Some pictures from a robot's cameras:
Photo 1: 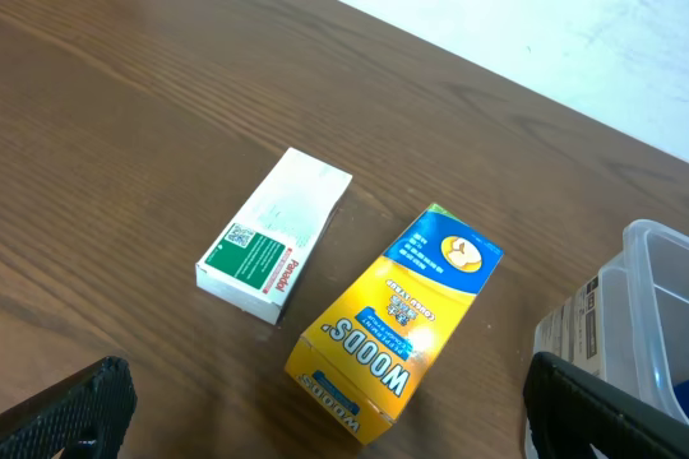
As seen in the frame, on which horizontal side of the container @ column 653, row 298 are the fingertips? left
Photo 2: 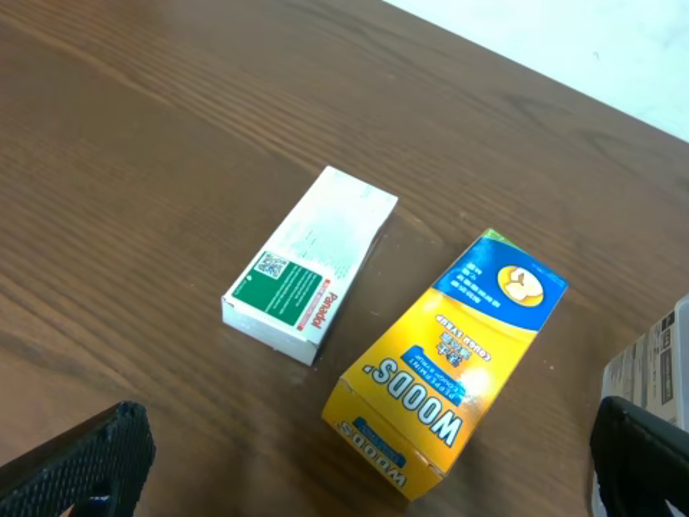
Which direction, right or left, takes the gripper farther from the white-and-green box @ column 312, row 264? right
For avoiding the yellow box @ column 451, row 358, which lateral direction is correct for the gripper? left
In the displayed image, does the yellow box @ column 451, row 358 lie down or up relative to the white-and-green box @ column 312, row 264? down
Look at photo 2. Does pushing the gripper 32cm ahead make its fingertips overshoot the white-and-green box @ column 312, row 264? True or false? true
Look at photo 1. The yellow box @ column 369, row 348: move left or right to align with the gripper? left
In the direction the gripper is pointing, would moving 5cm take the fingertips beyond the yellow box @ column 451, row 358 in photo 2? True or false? false
